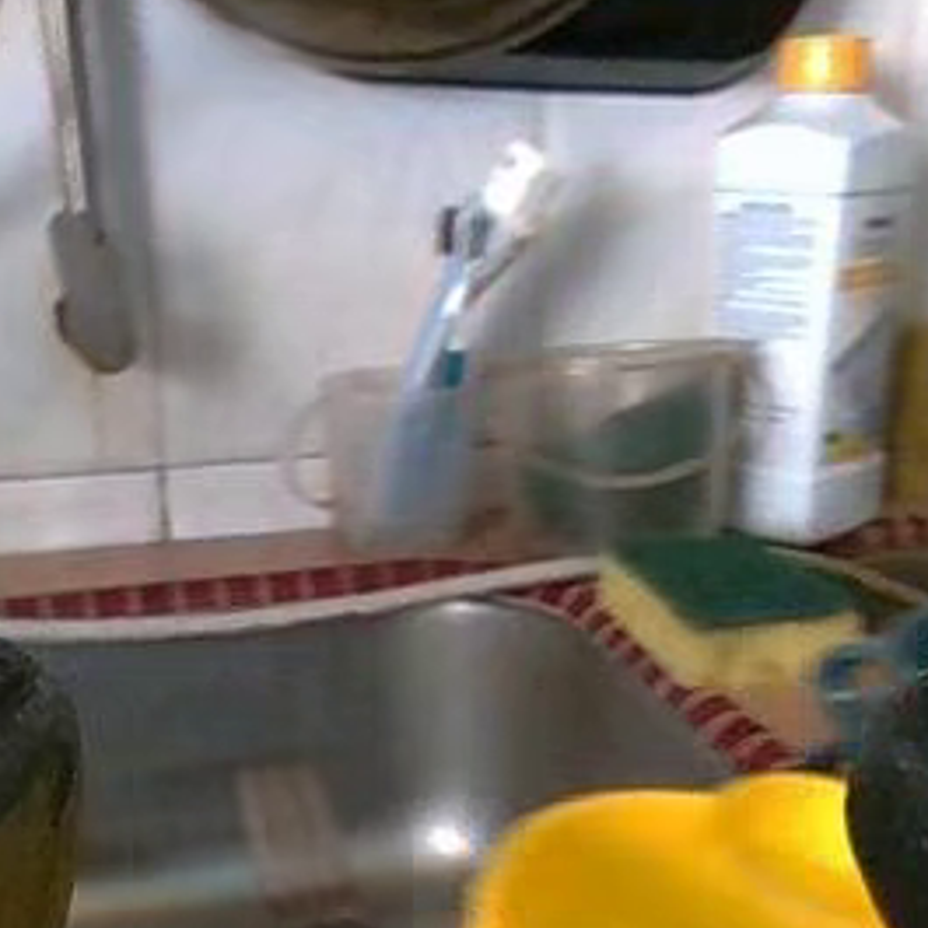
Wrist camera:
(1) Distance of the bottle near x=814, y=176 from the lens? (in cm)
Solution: Around 62.2 centimetres.
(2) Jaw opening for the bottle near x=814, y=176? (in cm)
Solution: Around 8.5 centimetres.
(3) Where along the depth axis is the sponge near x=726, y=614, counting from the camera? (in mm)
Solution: Around 534 millimetres.
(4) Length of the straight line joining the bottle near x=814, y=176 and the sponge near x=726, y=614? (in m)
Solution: Around 0.221 metres.
